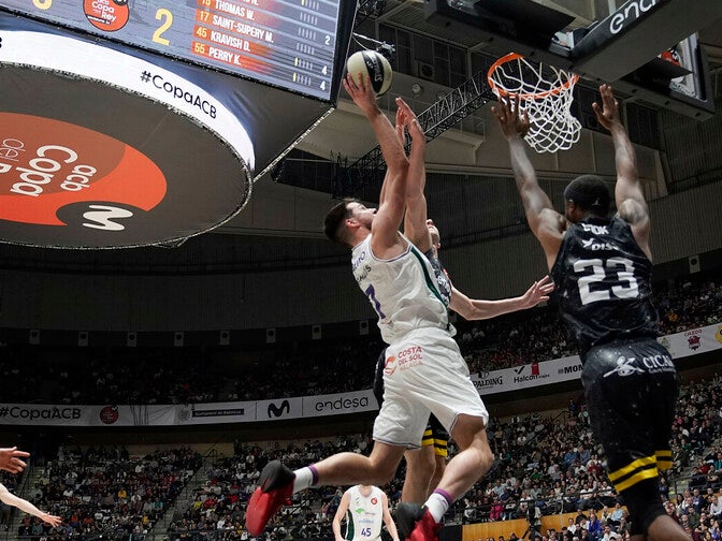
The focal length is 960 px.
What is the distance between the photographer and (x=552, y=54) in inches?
357

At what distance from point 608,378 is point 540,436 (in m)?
26.4

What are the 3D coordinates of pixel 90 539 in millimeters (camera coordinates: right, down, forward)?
(-7967, 8019, 29399)

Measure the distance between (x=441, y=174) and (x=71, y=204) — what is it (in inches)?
834

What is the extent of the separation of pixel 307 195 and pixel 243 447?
11569 mm

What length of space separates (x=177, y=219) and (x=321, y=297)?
23.1 metres

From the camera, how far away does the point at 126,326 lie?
37.1 meters

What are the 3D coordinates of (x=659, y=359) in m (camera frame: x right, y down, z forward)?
(1.34, 0.40, 4.18)

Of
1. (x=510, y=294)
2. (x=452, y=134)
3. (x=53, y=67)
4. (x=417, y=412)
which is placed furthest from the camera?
(x=510, y=294)

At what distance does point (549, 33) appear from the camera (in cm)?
906

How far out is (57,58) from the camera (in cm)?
1000

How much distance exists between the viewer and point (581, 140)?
24244 millimetres

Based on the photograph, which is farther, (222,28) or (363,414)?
(363,414)

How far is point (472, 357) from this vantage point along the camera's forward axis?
3351 cm

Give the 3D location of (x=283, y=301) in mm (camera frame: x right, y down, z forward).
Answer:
(-2898, 1174, 36961)

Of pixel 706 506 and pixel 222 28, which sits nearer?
pixel 222 28

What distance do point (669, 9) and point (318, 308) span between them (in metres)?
29.0

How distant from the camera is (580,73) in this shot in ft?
29.8

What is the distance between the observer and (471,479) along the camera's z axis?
4.89 metres

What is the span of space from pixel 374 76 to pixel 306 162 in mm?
22521

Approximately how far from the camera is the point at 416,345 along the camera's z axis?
16.5 feet

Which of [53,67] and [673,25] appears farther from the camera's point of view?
[53,67]

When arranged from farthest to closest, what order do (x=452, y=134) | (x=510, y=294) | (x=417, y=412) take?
1. (x=510, y=294)
2. (x=452, y=134)
3. (x=417, y=412)
